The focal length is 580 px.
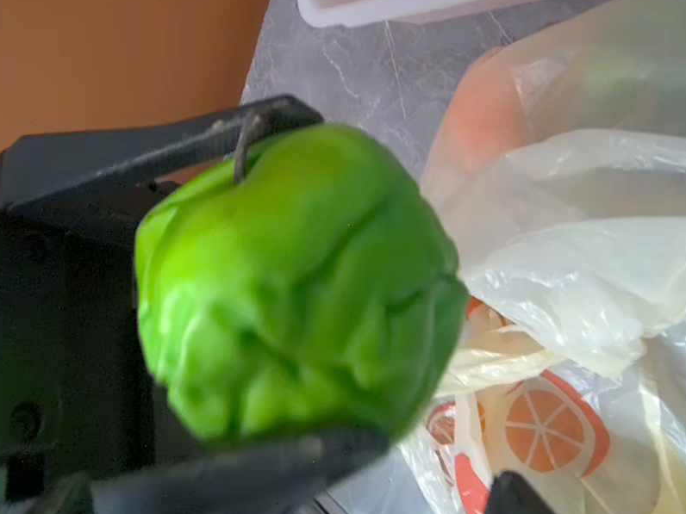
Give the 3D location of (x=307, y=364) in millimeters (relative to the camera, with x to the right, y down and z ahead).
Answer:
(-7, 17, 105)

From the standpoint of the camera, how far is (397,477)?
0.45m

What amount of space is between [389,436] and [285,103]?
0.225ft

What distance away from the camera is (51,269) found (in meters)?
0.15

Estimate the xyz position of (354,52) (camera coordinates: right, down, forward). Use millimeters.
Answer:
(9, -189, 551)

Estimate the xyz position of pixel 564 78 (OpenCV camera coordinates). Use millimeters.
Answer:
(114, -88, 305)

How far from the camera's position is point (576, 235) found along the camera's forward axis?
0.22m

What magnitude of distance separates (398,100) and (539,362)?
0.877 feet

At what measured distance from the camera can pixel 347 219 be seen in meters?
0.10

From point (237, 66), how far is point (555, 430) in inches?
21.96

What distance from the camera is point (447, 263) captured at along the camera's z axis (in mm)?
118

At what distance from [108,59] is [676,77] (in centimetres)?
57.4

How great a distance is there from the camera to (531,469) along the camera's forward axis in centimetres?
35.8

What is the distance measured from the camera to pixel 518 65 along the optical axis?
330 mm

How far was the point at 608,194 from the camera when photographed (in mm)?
239

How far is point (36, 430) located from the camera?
135 millimetres
